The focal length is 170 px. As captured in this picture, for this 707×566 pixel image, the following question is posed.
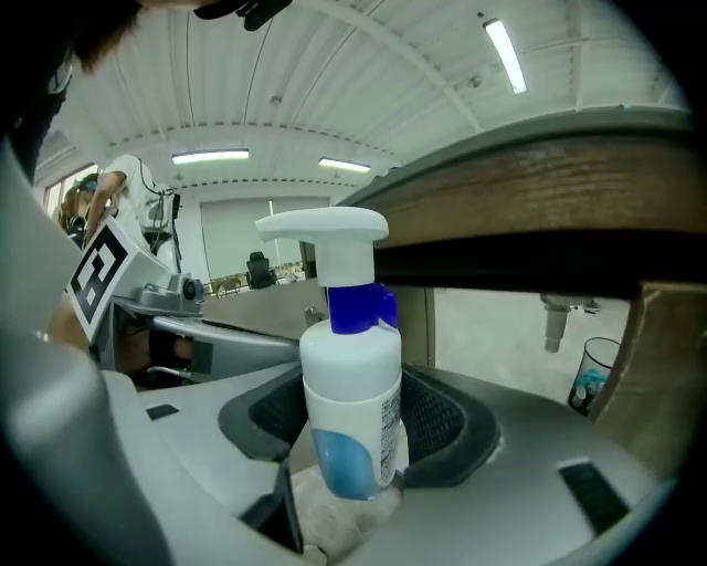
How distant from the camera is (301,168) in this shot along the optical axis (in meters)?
3.264

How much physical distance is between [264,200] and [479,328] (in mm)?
4821

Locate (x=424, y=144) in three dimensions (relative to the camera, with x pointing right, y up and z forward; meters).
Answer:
(1.460, 2.876, 2.755)

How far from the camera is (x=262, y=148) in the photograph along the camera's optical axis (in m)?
2.254

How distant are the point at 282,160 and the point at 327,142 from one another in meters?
1.119

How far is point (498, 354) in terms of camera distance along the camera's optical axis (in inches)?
31.13

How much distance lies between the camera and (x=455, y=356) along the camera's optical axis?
901mm

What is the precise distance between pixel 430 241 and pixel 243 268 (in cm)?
440.0

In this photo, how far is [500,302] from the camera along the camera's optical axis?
1.484 metres

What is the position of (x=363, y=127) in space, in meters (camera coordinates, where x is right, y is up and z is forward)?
(0.151, 2.591, 2.213)

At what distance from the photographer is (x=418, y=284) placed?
0.144 metres

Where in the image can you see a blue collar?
(352, 311)

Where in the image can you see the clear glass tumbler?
(592,376)

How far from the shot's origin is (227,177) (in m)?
2.729

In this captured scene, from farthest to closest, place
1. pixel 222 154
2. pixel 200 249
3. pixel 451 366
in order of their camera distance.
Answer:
pixel 200 249
pixel 222 154
pixel 451 366

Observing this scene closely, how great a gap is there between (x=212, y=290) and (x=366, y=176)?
15.848ft

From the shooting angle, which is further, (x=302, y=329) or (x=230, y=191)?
(x=230, y=191)

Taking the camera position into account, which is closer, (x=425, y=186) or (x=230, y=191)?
(x=425, y=186)

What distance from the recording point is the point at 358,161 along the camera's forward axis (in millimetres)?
3345
